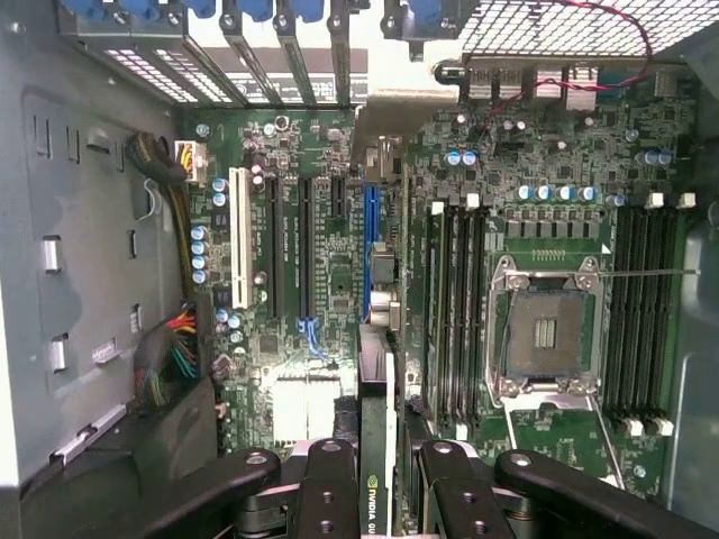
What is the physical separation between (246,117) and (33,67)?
132 millimetres

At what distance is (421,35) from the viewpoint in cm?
16.8

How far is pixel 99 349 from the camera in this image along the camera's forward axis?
19.7 cm

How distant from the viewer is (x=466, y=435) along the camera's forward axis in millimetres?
291

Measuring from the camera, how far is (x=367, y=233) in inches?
11.05

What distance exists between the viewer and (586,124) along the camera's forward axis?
268mm

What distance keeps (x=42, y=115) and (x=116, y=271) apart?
0.077 metres

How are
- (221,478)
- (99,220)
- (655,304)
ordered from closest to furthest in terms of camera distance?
(221,478)
(99,220)
(655,304)

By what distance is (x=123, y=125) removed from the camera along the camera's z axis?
0.214 m

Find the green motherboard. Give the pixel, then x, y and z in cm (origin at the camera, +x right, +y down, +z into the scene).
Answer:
(326, 281), at (-2.1, 0.4, 28.8)

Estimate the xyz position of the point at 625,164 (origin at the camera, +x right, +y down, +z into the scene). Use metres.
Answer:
(0.171, -0.071, 0.281)

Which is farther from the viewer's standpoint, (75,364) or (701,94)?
(701,94)

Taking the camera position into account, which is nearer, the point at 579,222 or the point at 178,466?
the point at 178,466

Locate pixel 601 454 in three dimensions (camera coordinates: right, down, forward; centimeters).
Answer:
(16.9, 12.5, 30.5)

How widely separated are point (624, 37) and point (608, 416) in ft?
0.759

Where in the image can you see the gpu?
[375,377]

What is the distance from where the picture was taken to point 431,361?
292 millimetres

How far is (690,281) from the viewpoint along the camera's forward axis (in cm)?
28.5
